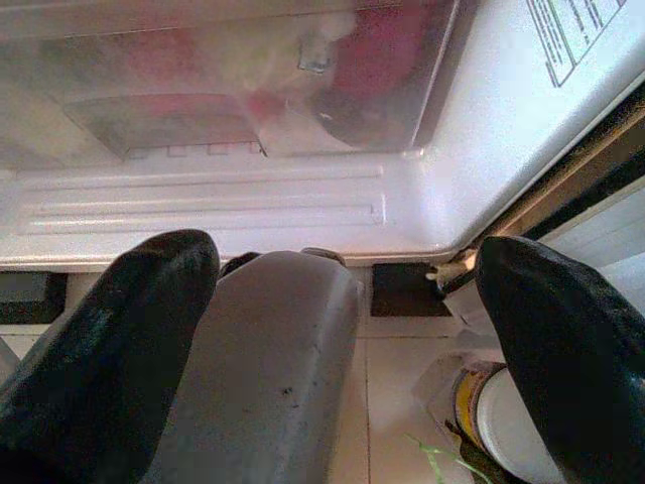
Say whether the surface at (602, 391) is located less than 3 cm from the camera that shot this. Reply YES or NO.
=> NO.
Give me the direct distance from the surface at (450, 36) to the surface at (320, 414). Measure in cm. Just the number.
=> 26.9
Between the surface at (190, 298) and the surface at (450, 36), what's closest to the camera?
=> surface at (190, 298)
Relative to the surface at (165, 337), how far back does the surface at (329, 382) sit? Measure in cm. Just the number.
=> 4.5
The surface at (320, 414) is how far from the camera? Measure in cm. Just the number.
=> 11.1
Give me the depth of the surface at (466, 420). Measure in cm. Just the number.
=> 33.8
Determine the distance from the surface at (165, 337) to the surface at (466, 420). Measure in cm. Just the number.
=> 33.0
